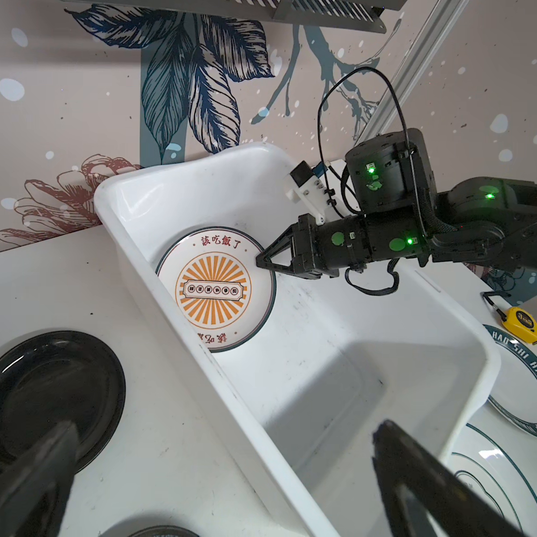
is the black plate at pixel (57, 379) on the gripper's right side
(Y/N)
N
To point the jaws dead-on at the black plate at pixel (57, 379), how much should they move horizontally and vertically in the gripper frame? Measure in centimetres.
To line the gripper up with the black plate at pixel (57, 379) in its own frame, it should move 18.8 centimetres to the left and 18.0 centimetres down.
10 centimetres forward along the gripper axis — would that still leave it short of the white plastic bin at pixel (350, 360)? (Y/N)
Y
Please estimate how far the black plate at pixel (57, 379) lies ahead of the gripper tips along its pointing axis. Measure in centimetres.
It's 19.4 centimetres.
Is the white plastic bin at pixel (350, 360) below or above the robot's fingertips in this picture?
The white plastic bin at pixel (350, 360) appears above the robot's fingertips in the picture.
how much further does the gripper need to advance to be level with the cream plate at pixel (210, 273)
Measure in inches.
It's 13.5 inches.
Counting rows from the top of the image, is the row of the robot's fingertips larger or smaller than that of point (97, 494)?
The row number is smaller for the robot's fingertips.
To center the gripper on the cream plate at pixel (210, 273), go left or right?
The cream plate at pixel (210, 273)? left.
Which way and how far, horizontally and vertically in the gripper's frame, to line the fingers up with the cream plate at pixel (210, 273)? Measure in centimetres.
The in-plane displacement from the gripper axis to the cream plate at pixel (210, 273) amounts to 1.7 centimetres to the left and 13.3 centimetres down.
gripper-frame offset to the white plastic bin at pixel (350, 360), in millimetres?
You'd move 197 millimetres to the right, 246 millimetres down and 286 millimetres forward.
